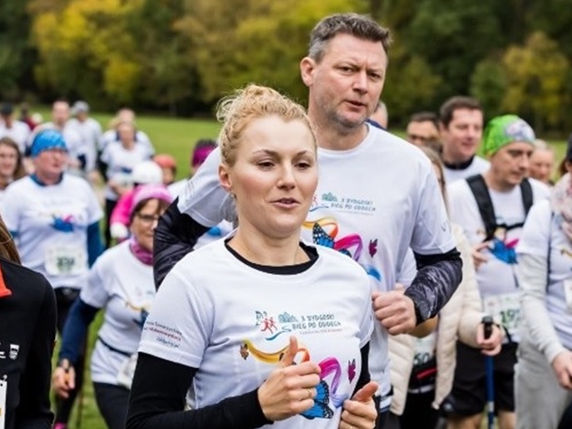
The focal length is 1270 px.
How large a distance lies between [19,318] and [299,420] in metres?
0.77

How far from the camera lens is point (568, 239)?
6.31 metres

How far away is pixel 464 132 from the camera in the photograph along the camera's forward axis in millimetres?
8132

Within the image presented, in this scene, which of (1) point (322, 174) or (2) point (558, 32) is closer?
(1) point (322, 174)

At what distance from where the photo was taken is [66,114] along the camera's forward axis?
70.4 ft

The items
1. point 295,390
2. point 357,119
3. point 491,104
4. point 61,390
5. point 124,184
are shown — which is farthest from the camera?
point 491,104

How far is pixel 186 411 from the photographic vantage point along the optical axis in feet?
10.5

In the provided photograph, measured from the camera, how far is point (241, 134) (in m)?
3.36

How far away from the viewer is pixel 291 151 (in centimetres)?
329

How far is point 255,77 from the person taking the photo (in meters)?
76.7

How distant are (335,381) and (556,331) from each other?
331 centimetres

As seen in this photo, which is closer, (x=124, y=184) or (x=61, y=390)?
(x=61, y=390)

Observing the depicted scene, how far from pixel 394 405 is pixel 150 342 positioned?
8.26ft

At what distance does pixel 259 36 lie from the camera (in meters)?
77.2

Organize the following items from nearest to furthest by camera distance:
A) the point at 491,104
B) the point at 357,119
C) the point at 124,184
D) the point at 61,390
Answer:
the point at 357,119 → the point at 61,390 → the point at 124,184 → the point at 491,104

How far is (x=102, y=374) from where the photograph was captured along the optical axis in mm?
6648

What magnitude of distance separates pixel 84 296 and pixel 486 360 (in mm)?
2279

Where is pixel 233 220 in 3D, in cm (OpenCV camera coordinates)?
(-19, 2, 459)

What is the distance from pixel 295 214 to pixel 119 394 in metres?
3.58

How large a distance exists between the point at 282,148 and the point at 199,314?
0.48 meters

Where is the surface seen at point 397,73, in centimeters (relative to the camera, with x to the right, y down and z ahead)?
(628, -794, 7220)

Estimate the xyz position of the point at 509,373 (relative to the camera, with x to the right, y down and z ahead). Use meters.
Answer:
(1.32, 0.94, 7.61)

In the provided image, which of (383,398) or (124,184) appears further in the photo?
(124,184)
